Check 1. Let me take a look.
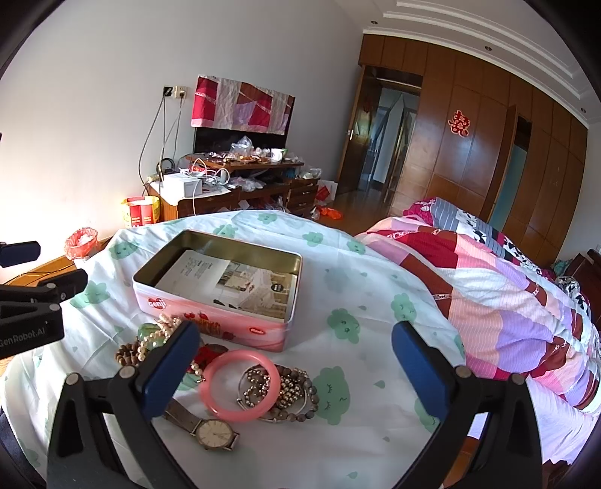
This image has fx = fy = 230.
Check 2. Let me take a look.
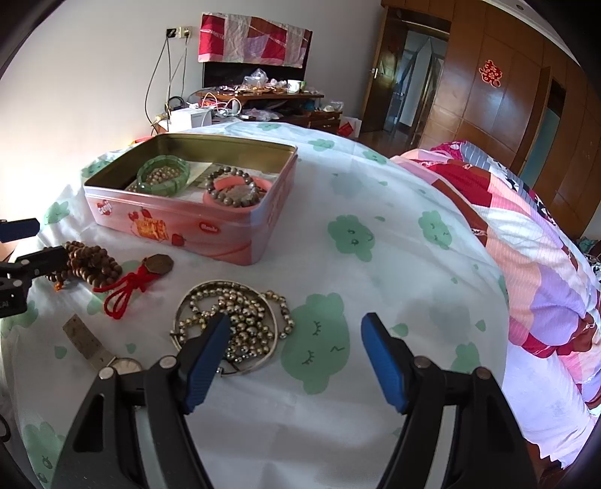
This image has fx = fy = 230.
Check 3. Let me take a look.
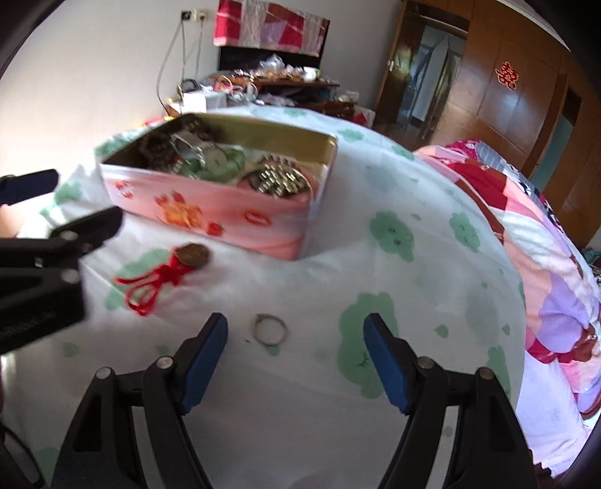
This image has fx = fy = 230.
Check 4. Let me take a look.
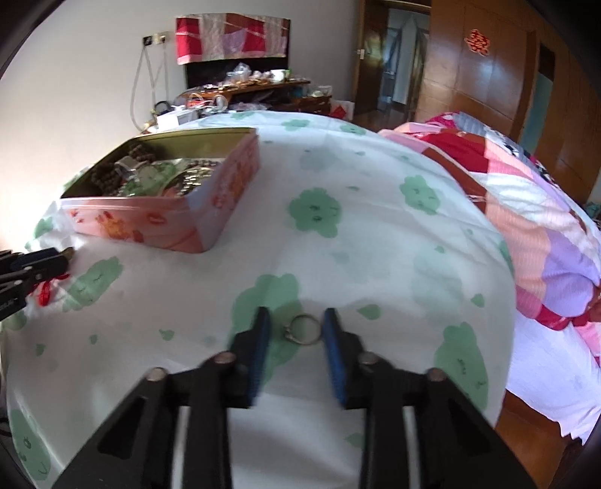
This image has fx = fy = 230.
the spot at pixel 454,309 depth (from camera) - 4.8 inches
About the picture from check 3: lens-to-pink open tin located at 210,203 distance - 5.5 inches
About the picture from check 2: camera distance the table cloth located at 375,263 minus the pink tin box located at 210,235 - 1.3 inches
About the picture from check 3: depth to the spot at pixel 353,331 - 5.2 inches
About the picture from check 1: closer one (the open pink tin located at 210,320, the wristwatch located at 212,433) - the wristwatch
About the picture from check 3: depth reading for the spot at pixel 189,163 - 7.8 inches
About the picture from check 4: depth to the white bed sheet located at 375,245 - 6.4 inches
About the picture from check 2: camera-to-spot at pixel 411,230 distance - 9.1 inches
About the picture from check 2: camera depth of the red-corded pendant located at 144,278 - 5.5 inches
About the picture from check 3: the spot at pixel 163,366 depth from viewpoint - 2.6 inches
